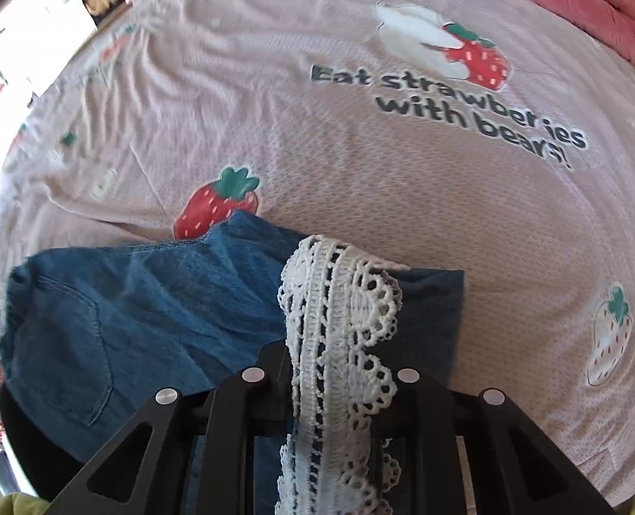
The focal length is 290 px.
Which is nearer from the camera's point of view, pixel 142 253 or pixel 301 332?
pixel 301 332

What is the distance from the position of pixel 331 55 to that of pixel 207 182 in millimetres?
160

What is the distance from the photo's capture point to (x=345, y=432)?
0.073 metres

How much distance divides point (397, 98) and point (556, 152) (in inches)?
5.67

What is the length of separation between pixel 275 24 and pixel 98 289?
12.42 inches

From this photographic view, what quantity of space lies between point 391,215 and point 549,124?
7.25 inches

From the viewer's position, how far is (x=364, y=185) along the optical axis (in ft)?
0.573

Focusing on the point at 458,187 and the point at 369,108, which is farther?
the point at 369,108

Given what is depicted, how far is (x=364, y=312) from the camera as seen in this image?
8.5cm

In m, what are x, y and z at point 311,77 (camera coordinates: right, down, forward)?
(-0.006, -0.153, 0.208)

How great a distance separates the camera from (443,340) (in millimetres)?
132

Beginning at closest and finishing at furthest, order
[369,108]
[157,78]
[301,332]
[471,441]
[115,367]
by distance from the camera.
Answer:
[471,441], [301,332], [115,367], [369,108], [157,78]

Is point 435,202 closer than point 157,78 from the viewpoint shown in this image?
Yes

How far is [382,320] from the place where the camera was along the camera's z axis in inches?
3.26

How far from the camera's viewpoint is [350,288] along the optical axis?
87 mm

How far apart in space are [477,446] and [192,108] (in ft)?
0.967

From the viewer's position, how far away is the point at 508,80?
185 millimetres

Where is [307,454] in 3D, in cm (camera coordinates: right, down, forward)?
(-0.4, 6.0, 7.2)

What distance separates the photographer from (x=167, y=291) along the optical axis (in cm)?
15.7

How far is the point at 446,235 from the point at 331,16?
0.272 metres

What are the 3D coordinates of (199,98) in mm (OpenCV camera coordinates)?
(-112, -147, 220)

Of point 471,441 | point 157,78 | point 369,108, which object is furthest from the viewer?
point 157,78

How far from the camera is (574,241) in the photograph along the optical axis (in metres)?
0.139
